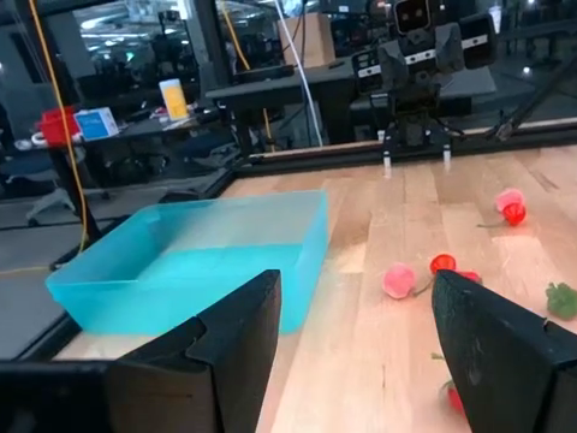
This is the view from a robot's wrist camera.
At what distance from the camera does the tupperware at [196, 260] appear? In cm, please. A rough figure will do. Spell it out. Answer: fifty-two centimetres
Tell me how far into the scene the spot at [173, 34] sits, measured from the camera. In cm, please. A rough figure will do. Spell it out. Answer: three hundred thirty-nine centimetres
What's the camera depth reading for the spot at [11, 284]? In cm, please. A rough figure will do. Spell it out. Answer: two hundred sixty-three centimetres
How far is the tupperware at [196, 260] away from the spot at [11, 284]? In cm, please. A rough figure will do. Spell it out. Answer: two hundred seventy centimetres
